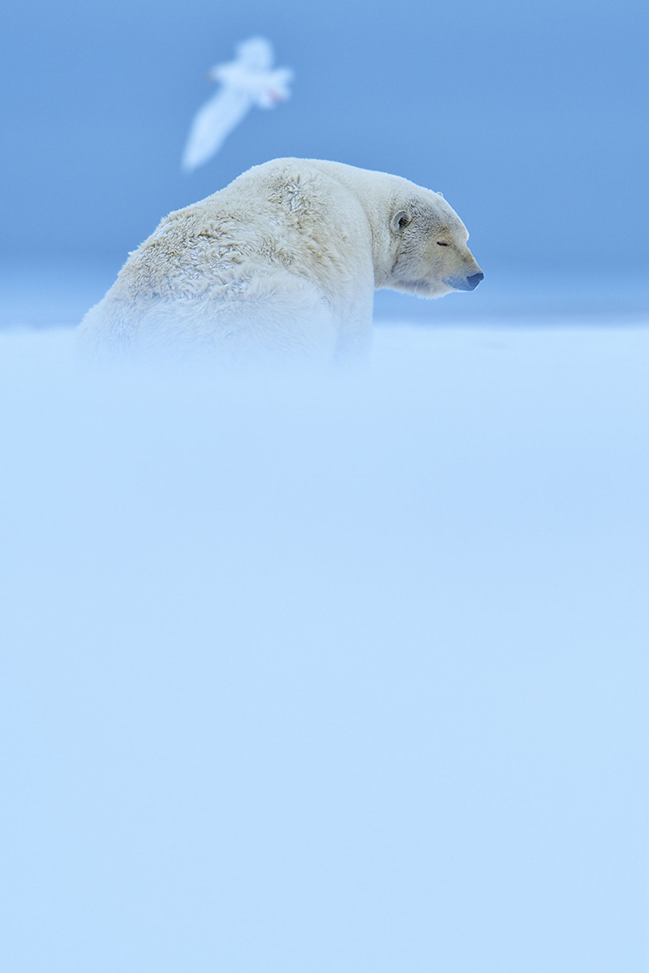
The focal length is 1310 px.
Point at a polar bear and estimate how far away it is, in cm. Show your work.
Position in the image: (283, 267)
Edges: (82, 322), (461, 223)
Size in pixels = √((461 − 82)² + (322 − 223)²) = 392 px
Real size ≈ 150.0 cm
Depth = focal length × real size / size in pixels = 1310 × 150.0 / 392 = 501.3 cm
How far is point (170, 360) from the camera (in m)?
4.588
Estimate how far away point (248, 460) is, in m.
3.431
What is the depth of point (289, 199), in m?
5.214
